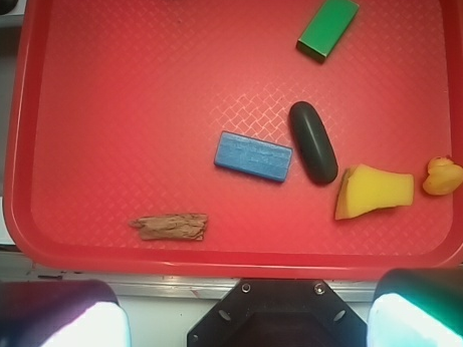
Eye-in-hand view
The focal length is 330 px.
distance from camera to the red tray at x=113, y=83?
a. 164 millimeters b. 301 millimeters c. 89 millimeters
b.
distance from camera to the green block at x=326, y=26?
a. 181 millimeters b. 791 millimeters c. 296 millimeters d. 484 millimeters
c.
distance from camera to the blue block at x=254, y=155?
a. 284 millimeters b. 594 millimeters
a.
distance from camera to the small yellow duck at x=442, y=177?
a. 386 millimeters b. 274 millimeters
b.
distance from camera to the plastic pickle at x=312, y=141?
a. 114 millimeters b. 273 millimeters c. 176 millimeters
b.
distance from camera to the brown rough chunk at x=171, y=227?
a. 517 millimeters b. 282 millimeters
b.
